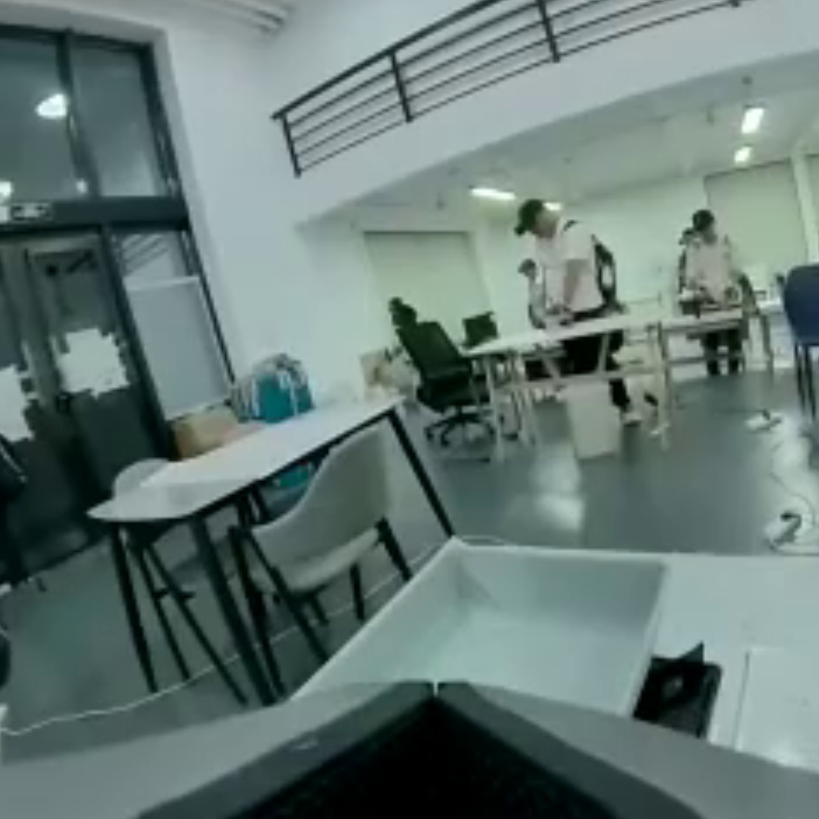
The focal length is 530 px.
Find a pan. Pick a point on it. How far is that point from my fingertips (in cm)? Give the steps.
Where the fingertips would meet: at (406, 668), depth ~ 10.7 cm
Pan: at (540, 614), depth ~ 34.4 cm
Forward = object depth - fingertip depth = 34.4 - 10.7 = 23.7 cm
Right of the fingertips ~ 7.6 cm
Down from the fingertips ~ 8.0 cm
Distance = sqrt(forward**2 + right**2 + down**2) = sqrt(23.7**2 + 7.6**2 + 8.0**2) = 26.1 cm
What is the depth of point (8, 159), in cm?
342.1
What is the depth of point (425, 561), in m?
2.39
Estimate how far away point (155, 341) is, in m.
4.51
